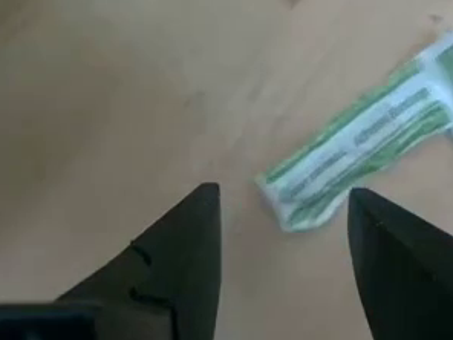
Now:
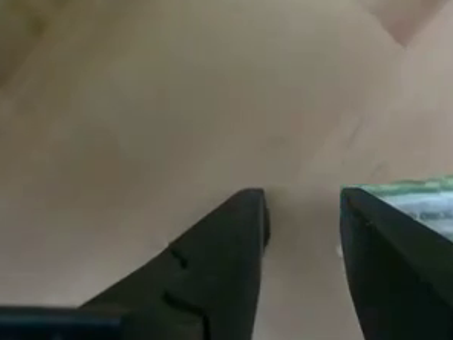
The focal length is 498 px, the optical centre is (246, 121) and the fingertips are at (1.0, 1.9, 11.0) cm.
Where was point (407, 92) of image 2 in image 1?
[299, 45]
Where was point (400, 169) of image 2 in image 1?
[296, 114]
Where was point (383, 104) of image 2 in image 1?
[280, 57]
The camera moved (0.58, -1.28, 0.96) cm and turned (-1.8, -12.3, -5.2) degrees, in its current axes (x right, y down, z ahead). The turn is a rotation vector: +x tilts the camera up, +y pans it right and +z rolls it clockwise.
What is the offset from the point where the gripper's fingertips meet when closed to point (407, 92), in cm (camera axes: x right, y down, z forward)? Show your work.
Same point in image 1: (299, 45)
Lens distortion: small
Without the rotation = (299, 45) rotated by (1.8, 12.3, 5.2) degrees = (420, 35)
Parallax in y = 35 - 92 = -57 px
Pixels from centre = 35 - 121 = -86 px
Depth = (focal length * move down - pixels from centre * move ahead) / parallax = (498 * (-1.28) - (-86) * 0.96) / (-57) = (-637.44 - (-82.56)) / (-57) = -554.88 / (-57) = 9.7 cm
Right of the camera = (x - centre x) * depth / focal length = (407 - 246) * 9.7 / 498 = 3.1 cm
Down from the camera = (y - centre y) * depth / focal length = (92 - 121) * 9.7 / 498 = -0.6 cm
Offset = (right, down, depth) - fingertips = (3.1, -0.6, 9.7) - (1.0, 1.9, 11.0) = (2.1, -2.5, -1.3) cm
Between the fingers? no
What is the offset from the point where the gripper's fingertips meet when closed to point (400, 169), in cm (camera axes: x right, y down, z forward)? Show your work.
Same point in image 1: (296, 114)
Lens distortion: small
Without the rotation = (296, 114) rotated by (1.8, 12.3, 5.2) degrees = (409, 107)
Parallax in y = 107 - 169 = -62 px
Pixels from centre = 107 - 121 = -14 px
Depth = (focal length * move down - pixels from centre * move ahead) / parallax = (498 * (-1.28) - (-14) * 0.96) / (-62) = (-637.44 - (-13.44)) / (-62) = -624 / (-62) = 10.1 cm
Right of the camera = (x - centre x) * depth / focal length = (400 - 246) * 10.1 / 498 = 3.1 cm
Down from the camera = (y - centre y) * depth / focal length = (169 - 121) * 10.1 / 498 = 1.0 cm
Offset = (right, down, depth) - fingertips = (3.1, 1.0, 10.1) - (1.0, 1.9, 11.0) = (2.1, -0.9, -0.9) cm
Between the fingers? maybe
